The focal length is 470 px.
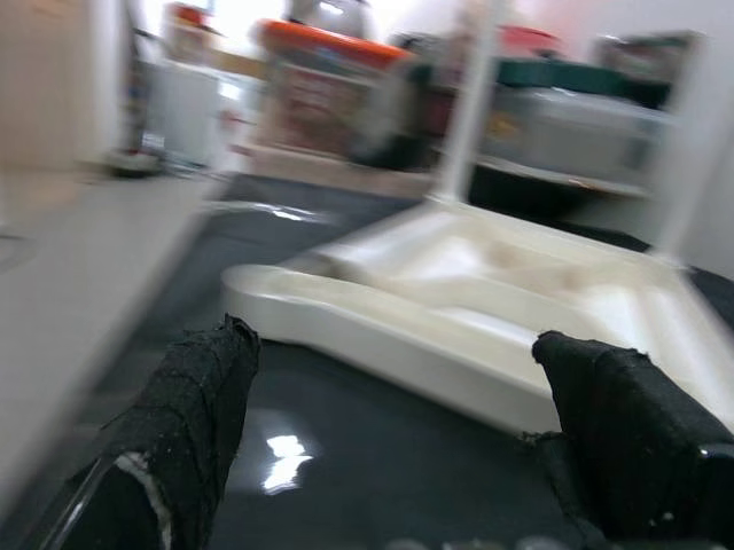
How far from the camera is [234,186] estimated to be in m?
0.746

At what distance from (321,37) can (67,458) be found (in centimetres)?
108.0

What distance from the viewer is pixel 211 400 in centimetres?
7.5

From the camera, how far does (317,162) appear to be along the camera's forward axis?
116.3 centimetres

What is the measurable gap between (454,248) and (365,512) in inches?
16.34

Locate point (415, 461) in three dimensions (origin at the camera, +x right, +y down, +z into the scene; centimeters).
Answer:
(2.6, 10.6, 26.5)

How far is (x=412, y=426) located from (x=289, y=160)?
967mm

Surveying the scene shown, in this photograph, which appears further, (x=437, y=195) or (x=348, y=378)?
(x=437, y=195)

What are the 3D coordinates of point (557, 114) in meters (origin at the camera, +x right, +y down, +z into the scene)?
(0.344, -0.296, 0.854)

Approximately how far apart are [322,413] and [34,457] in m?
0.146

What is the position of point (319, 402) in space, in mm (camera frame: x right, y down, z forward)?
(-33, 81, 296)

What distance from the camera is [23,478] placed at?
0.209m

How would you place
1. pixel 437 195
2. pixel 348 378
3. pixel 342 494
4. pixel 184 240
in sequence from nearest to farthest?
pixel 342 494 < pixel 348 378 < pixel 184 240 < pixel 437 195

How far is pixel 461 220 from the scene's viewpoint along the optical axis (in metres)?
0.669

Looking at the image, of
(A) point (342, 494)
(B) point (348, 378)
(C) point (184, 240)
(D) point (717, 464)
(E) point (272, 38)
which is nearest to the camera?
(D) point (717, 464)

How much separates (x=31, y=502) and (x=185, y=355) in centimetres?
18.4

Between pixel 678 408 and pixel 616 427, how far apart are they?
1.1cm

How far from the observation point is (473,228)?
0.662m

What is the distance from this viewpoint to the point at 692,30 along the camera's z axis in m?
0.865

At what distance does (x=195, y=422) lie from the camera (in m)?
0.069

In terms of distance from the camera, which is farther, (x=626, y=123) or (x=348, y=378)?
(x=626, y=123)

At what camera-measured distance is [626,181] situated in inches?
36.11
